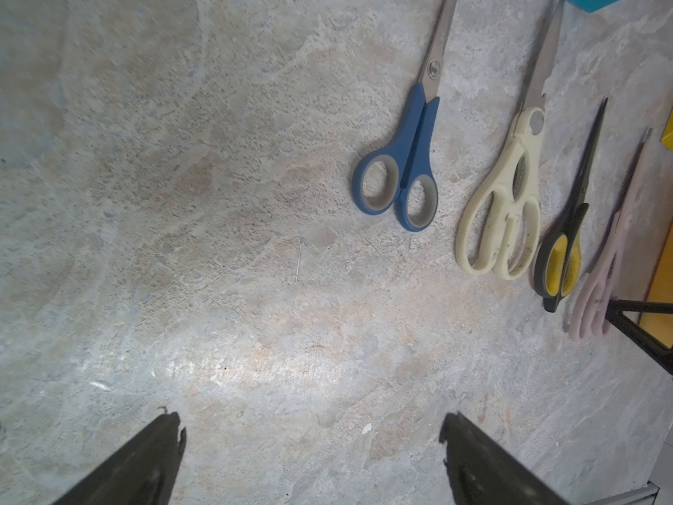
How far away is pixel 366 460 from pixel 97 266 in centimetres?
21.8

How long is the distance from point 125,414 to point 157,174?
11.5 centimetres

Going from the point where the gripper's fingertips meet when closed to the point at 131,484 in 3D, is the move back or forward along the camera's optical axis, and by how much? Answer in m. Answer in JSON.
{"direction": "back", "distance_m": 0.030}

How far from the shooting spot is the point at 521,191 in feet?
0.760

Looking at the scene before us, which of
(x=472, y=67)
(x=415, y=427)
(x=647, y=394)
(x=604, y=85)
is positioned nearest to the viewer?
(x=472, y=67)

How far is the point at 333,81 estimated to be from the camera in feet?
0.522

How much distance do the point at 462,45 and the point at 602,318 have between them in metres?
0.332

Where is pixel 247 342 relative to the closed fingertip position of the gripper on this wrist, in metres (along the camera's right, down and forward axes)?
(-0.044, -0.005, 0.065)

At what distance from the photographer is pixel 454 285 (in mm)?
229

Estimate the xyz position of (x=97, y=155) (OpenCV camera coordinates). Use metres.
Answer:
(-0.103, -0.039, 0.115)

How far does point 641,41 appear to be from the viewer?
287 millimetres

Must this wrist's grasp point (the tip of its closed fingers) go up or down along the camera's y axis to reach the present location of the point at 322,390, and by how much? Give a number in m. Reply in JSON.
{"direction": "down", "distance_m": 0.033}

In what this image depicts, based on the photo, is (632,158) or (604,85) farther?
(632,158)

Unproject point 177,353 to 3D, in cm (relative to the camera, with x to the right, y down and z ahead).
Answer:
(-8.4, 5.0, 14.1)

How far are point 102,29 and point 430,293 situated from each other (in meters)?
0.228

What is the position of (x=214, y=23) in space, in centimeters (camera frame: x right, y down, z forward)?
(-5.6, -9.8, 12.9)

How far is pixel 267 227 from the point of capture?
15.4 cm

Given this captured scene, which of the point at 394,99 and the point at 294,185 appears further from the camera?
the point at 394,99

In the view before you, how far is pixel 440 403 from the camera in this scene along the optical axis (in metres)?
0.245

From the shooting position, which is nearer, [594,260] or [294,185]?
[294,185]

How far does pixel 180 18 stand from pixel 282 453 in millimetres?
230

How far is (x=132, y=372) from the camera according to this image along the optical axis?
0.132m

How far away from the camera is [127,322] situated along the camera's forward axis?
0.129 meters

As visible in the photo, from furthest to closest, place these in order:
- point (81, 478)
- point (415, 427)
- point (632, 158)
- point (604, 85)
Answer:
1. point (632, 158)
2. point (604, 85)
3. point (415, 427)
4. point (81, 478)

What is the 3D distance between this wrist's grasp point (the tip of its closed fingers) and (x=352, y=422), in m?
0.128

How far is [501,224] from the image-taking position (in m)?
0.224
